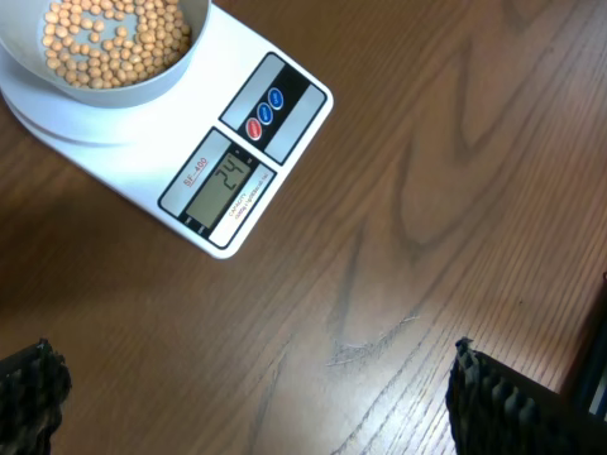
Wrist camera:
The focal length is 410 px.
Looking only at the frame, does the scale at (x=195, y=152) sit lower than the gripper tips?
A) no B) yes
A)

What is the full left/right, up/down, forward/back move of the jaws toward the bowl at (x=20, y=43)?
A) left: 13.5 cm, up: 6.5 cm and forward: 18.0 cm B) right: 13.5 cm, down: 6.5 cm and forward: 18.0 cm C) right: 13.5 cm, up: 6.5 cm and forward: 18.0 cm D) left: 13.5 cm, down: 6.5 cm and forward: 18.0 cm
A)

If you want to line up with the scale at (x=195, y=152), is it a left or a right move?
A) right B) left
B)

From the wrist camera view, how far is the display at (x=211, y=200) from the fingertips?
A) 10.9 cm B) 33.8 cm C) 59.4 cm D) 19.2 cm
D)

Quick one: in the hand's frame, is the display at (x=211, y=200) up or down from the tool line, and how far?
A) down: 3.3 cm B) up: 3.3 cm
A)

